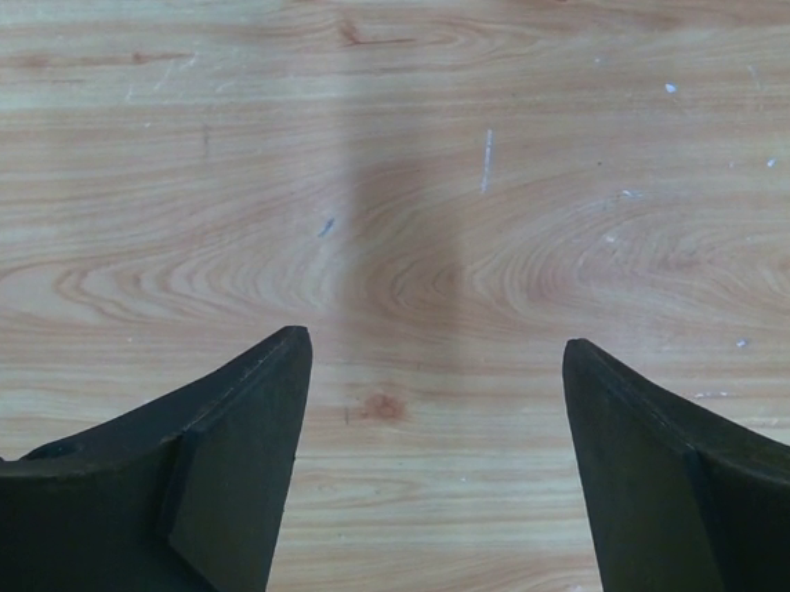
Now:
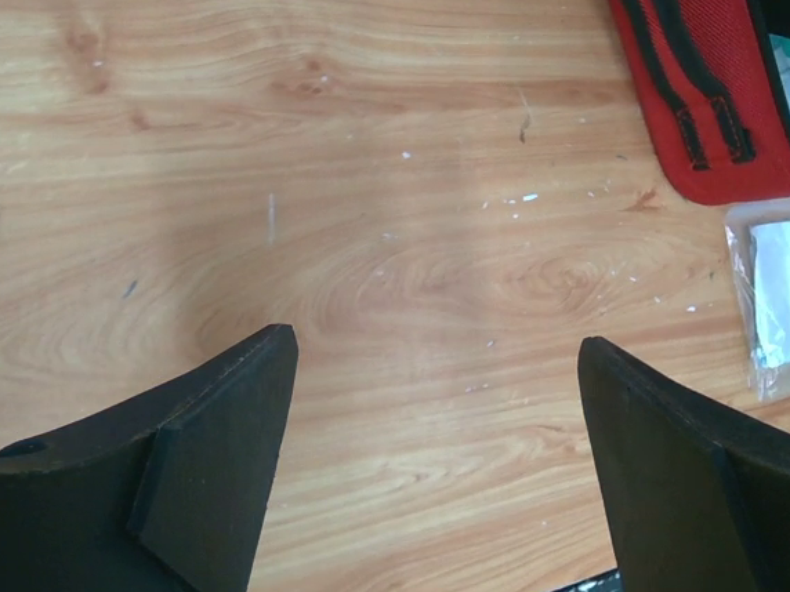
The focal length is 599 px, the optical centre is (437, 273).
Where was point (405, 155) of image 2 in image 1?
[669, 88]
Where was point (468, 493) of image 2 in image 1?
hidden
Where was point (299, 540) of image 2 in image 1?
[473, 516]
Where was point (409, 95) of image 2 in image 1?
[688, 4]
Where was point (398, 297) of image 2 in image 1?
[629, 271]
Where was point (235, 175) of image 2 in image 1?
[451, 105]
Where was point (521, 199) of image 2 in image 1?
out of view
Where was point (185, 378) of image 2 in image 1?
on the gripper
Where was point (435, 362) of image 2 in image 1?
[663, 355]
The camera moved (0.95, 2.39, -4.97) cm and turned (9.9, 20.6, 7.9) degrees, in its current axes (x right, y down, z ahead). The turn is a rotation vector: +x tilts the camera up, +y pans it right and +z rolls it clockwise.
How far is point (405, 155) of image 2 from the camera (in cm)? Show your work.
In image 1: (669, 88)
Lens distortion: small
Without the rotation = (669, 88) rotated by (-9.9, -20.6, -7.9) degrees = (421, 192)
Disparity in y = 192 - 155 = 37 px
Pixels from centre = 192 - 273 = -81 px
Depth = (focal length * move down - pixels from centre * move ahead) / disparity = (599 * 2.39 - (-81) * (-4.97)) / 37 = (1431.61 - 402.57) / 37 = 1029.04 / 37 = 27.8 cm
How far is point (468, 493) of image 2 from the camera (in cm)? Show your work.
In image 1: hidden, so can't triangulate
Depth: about 29.9 cm
